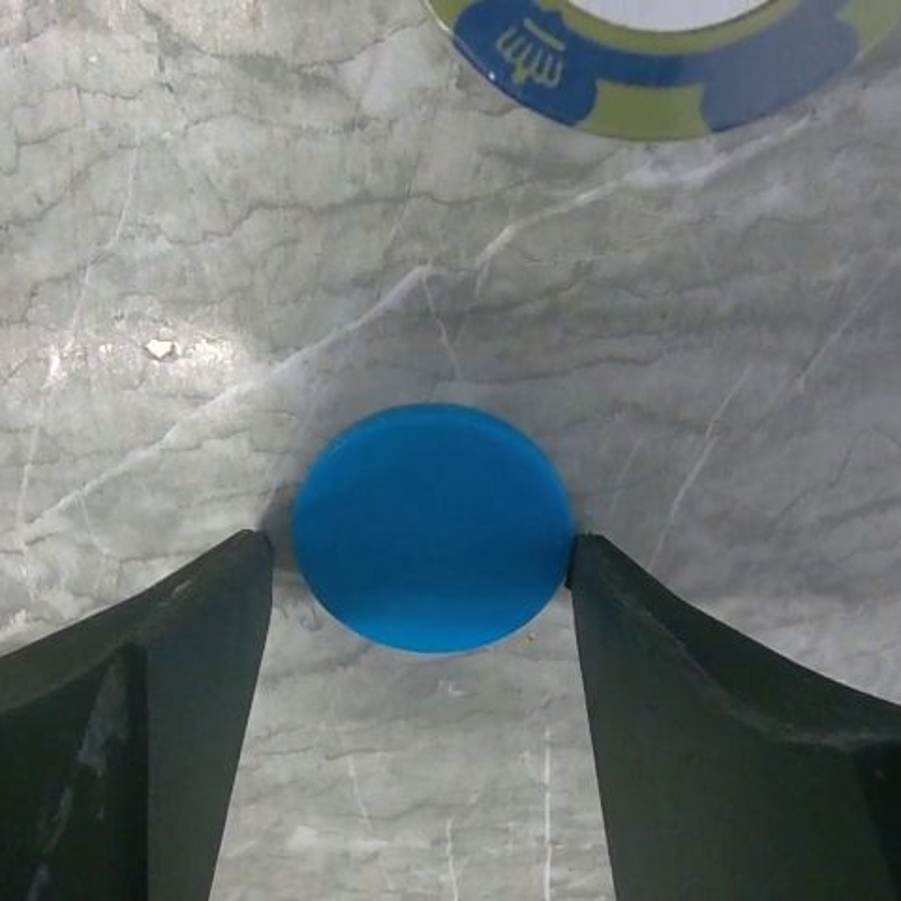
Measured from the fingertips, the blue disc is 1 cm away.
